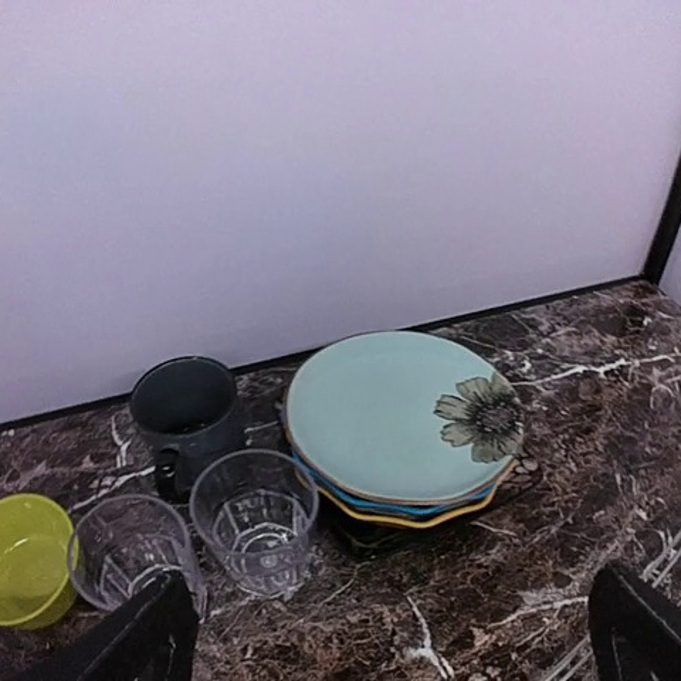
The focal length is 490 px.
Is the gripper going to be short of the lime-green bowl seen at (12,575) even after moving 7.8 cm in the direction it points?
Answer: Yes.
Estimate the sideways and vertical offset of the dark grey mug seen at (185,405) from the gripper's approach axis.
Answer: The alignment correction needed for the dark grey mug seen at (185,405) in the tool frame is 17.9 cm to the left and 12.8 cm down.
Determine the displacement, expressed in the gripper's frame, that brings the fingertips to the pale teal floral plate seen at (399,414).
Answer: Move 1.0 cm to the right, 13.2 cm down and 28.3 cm forward.
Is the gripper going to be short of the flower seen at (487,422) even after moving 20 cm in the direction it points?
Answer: Yes.
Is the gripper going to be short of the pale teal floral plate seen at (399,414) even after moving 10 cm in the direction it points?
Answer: Yes.
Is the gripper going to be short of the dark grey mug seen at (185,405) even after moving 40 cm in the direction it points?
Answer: No.
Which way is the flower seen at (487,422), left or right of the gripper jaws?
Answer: Hmm, right.
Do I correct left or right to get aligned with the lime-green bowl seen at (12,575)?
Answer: left
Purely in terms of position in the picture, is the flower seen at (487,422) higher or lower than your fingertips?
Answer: The flower seen at (487,422) is higher in the picture.
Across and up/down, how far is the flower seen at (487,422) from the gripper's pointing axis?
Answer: Aligning the claw with the flower seen at (487,422) in the gripper frame takes 8.5 cm to the right and 13.8 cm down.
